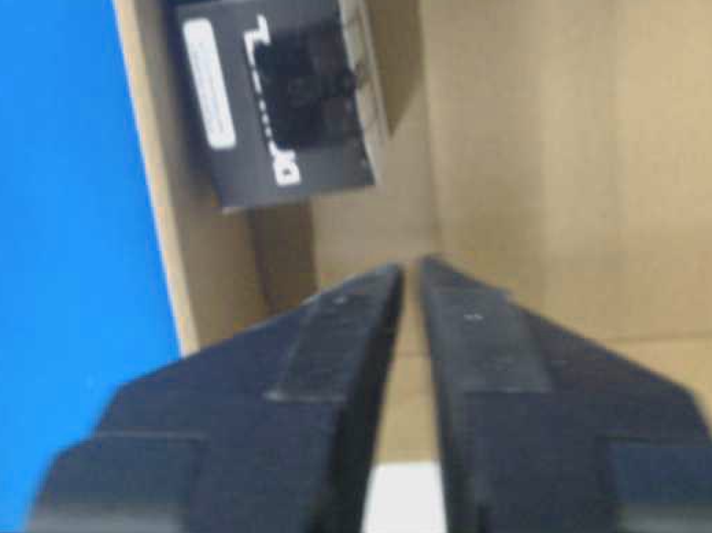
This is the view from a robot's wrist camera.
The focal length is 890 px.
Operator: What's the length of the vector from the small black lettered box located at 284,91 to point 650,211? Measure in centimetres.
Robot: approx. 13.4 centimetres
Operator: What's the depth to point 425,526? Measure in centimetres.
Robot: approx. 35.1 centimetres
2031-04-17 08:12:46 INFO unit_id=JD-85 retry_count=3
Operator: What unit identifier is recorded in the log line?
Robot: JD-85
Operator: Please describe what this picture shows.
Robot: A dark box with white markings rests in the corner of a cardboard container on a blue surface, with the dark fingers of a gripper in the foreground.
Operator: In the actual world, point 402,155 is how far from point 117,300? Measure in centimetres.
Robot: approx. 12.1 centimetres
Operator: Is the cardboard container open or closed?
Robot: Open
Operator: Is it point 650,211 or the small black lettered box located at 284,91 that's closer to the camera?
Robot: the small black lettered box located at 284,91
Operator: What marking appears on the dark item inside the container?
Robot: White lettering and a white strip
